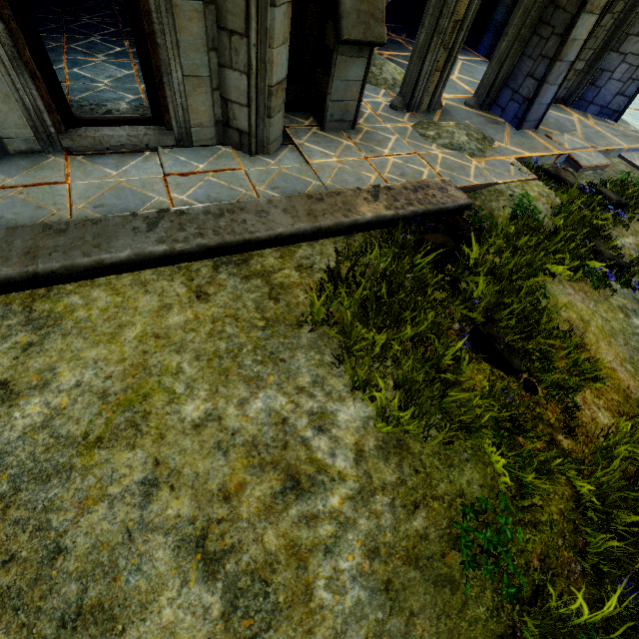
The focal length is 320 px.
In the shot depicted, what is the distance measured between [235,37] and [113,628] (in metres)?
5.57

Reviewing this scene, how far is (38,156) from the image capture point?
4.13 meters

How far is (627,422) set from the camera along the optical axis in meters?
3.36

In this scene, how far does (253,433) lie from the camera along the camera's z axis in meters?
2.40

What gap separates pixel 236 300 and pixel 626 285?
6.14 m

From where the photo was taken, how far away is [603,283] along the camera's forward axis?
5027 mm

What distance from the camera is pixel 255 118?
4.58 metres

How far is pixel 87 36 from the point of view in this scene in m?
6.51

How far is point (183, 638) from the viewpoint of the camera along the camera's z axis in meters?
1.66

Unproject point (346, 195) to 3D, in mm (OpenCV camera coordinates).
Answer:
(394, -1783, 4582)

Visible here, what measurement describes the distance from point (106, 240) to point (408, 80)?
258 inches

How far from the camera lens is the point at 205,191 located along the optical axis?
4.32m

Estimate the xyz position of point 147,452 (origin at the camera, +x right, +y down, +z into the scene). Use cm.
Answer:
(-121, 94, 225)

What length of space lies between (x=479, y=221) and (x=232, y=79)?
4167mm

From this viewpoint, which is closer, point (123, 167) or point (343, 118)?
point (123, 167)

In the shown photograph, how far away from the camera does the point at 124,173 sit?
4.27 m

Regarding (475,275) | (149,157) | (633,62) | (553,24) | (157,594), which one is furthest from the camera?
(633,62)

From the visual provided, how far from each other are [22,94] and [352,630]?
5.96m

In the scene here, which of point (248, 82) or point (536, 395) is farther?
point (248, 82)

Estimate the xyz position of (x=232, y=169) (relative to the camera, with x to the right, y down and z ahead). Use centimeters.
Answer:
(-128, -221, 470)

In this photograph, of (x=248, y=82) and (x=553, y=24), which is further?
(x=553, y=24)

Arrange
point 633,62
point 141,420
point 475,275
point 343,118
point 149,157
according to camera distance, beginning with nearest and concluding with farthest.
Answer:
1. point 141,420
2. point 475,275
3. point 149,157
4. point 343,118
5. point 633,62

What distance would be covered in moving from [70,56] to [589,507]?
32.5 feet
